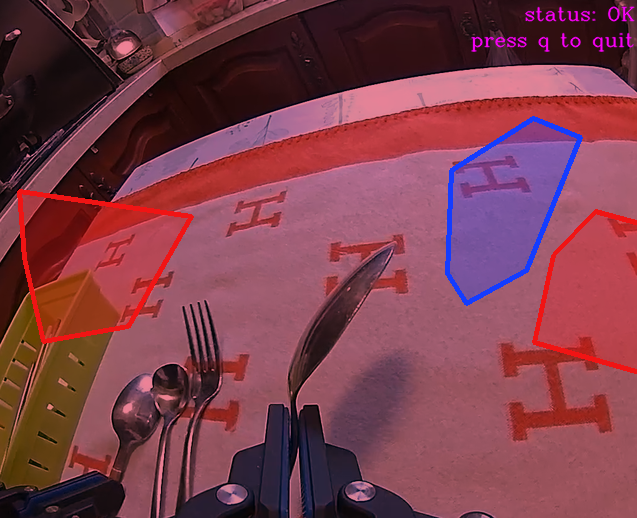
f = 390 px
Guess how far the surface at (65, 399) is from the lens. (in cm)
21.2 cm
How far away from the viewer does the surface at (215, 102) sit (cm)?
91.0 cm
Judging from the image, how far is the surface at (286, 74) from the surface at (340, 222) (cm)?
71.8 cm
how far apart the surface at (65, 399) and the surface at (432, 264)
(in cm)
25.6 cm
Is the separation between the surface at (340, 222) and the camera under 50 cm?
yes
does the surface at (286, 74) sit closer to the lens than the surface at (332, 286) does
no
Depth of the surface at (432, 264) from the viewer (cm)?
20.5 cm
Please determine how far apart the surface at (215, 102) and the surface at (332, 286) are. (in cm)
85.4 cm
